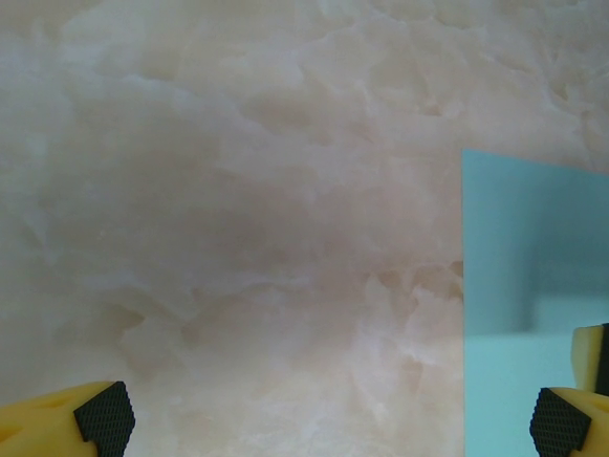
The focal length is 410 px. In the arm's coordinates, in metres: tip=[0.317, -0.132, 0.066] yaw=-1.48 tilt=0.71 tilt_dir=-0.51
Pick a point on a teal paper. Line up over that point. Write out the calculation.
Teal paper: at (567, 246)
Spot straight below the gripper: (264, 369)
Gap right in the picture ~ 0.155 m
Gap up in the picture ~ 0.051 m
Picture right, in the arm's axes = (cos(yaw), sin(yaw)) = (cos(-1.48), sin(-1.48)) = (0.091, -0.996)
Picture up, in the arm's axes = (-sin(yaw), cos(yaw)) = (0.996, 0.091)
Move = gap right * picture right + gap up * picture up = 0.155 * (0.091, -0.996) + 0.051 * (0.996, 0.091) = (0.065, -0.150) m
Target = tip + move = (0.317, -0.132) + (0.065, -0.150) = (0.382, -0.282) m
Length of the move = sqrt(0.065**2 + (-0.150)**2) = 0.163 m
Lined up before the move (within 0.02 m)? 0.163 >= 0.02, so no
